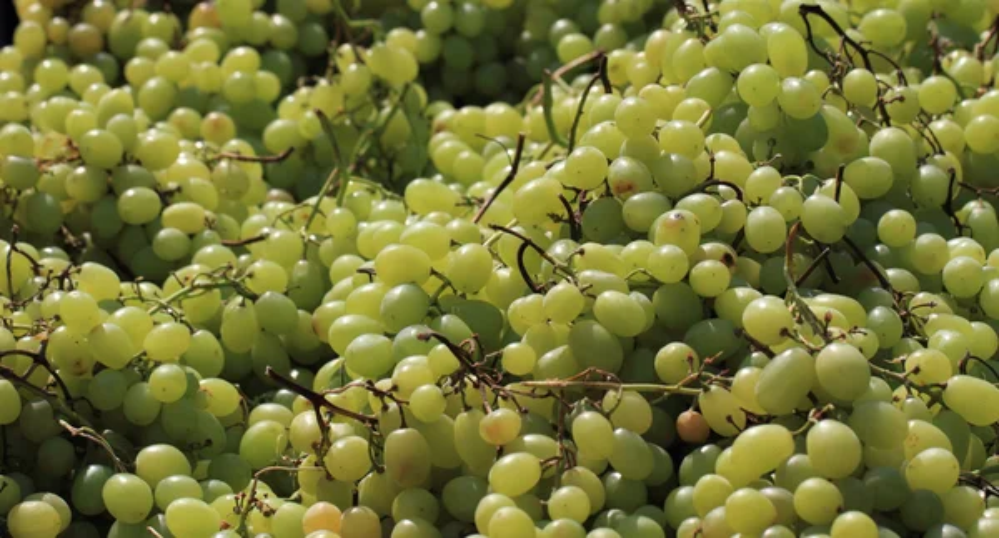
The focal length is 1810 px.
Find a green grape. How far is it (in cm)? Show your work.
Location: (407, 457)
Opposite edges: (402, 428), (412, 487)
Span in pixels = sqrt((412 - 402)^2 + (487 - 428)^2) = 60 px
True span: about 2.1 cm
Depth = focal length * true span / span in pixels = 1810 * 2.1 / 60 = 63.4 cm
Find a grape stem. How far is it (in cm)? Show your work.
Location: (615, 387)
Opposite edges: (520, 383), (700, 390)
Span in pixels = sqrt((700 - 520)^2 + (390 - 383)^2) = 180 px
True span: about 6.4 cm
Depth = focal length * true span / span in pixels = 1810 * 6.4 / 180 = 64.4 cm
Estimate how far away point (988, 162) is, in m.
0.788
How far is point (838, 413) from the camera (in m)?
0.608
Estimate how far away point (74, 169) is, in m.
0.839
